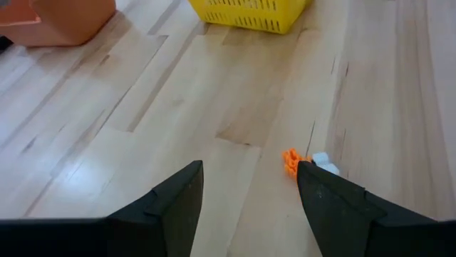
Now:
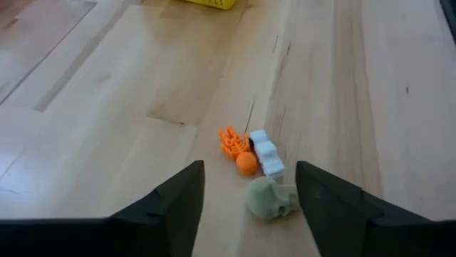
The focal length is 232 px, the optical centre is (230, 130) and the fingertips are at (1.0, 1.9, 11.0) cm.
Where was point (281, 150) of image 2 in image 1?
[343, 173]
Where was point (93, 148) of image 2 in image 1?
[172, 166]
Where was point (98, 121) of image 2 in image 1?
[175, 141]
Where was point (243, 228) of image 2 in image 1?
[306, 247]
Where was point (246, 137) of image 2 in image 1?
[309, 159]
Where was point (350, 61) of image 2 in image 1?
[416, 78]
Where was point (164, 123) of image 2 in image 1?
[231, 143]
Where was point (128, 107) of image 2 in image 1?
[199, 129]
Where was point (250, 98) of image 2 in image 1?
[310, 120]
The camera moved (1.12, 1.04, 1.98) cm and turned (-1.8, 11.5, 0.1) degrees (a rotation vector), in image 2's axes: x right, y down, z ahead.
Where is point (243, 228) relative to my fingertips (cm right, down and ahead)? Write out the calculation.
Same point in image 1: (306, 247)
Lens distortion: small, but there's too little parallax to triangulate reliably
Depth by eye: about 12.9 cm
Right of the camera = (x - centre x) * depth / focal length = (243 - 230) * 12.9 / 232 = 0.7 cm
Down from the camera = (y - centre y) * depth / focal length = (228 - 130) * 12.9 / 232 = 5.4 cm
From the fingertips = (right, down, depth) - fingertips = (0.7, 5.4, 12.9) - (1.0, 1.9, 11.0) = (-0.3, 3.5, 1.9) cm
Between the fingers? no
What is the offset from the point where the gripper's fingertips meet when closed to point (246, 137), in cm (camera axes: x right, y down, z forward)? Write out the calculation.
Same point in image 1: (309, 159)
Lens distortion: small
Without the rotation = (309, 159) rotated by (1.8, -11.5, -0.1) degrees = (260, 150)
Shift in x = 260 - 246 = 14 px
Pixels from centre = 260 - 230 = 30 px
Depth = (focal length * move right - pixels from centre * move ahead) / shift = (232 * 1.12 - 30 * 1.98) / 14 = (259.84 - 59.4) / 14 = 200.44 / 14 = 14.3 cm
Right of the camera = (x - centre x) * depth / focal length = (246 - 230) * 14.3 / 232 = 1.0 cm
Down from the camera = (y - centre y) * depth / focal length = (137 - 130) * 14.3 / 232 = 0.4 cm
From the fingertips = (right, down, depth) - fingertips = (1.0, 0.4, 14.3) - (1.0, 1.9, 11.0) = (0.0, -1.5, 3.3) cm
Between the fingers? no
